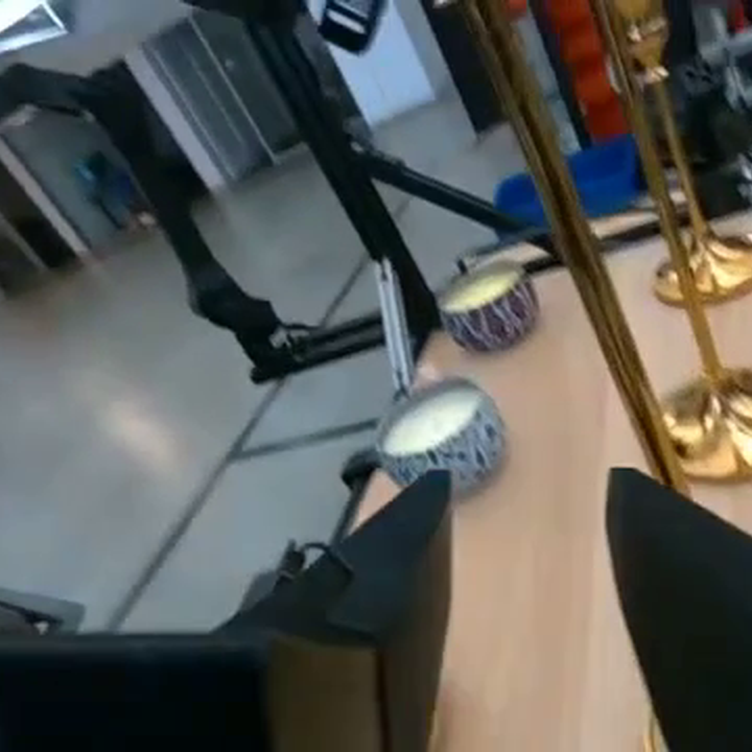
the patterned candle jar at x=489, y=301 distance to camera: 15.9 in
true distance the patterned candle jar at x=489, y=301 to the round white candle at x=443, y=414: 3.9 in
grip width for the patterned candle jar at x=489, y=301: 2.3 in
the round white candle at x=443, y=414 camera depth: 13.0 in
